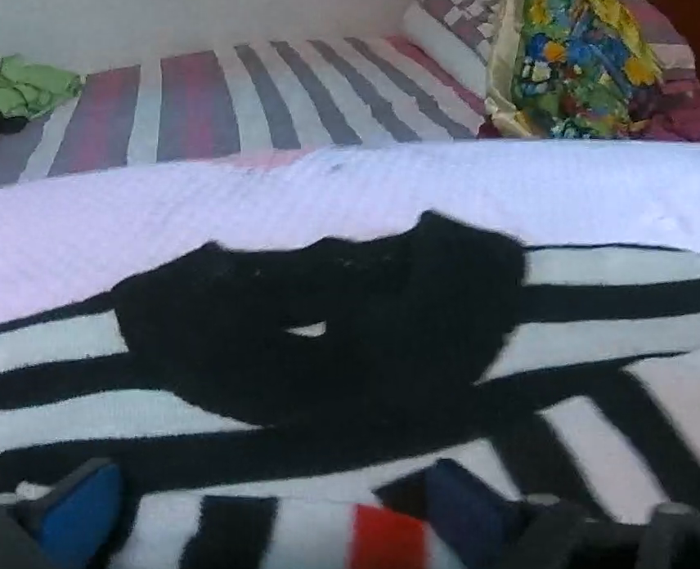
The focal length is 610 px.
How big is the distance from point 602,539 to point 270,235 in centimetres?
20.6

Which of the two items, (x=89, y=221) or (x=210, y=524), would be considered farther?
(x=89, y=221)

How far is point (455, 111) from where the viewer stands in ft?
3.823

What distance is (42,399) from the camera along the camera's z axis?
17.9cm

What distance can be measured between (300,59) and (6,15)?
82.6cm

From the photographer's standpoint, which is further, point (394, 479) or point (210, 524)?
point (394, 479)

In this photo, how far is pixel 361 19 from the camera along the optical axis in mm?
1655

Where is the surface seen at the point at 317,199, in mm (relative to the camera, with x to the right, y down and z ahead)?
(-15, -41, 296)

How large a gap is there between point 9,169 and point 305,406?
103.4 cm

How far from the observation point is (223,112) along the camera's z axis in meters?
1.154

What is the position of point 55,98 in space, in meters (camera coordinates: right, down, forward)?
(-0.666, -0.442, 1.239)

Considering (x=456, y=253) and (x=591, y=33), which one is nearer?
(x=456, y=253)

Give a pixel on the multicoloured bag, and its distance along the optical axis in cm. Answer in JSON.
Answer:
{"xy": [570, 41], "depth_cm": 110.6}

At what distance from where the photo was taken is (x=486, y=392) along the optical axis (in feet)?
0.625

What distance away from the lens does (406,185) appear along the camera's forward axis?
1.023 feet

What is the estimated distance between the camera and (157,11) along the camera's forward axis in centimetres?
148.7

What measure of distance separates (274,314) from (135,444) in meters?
0.072

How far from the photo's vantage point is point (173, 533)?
0.427ft
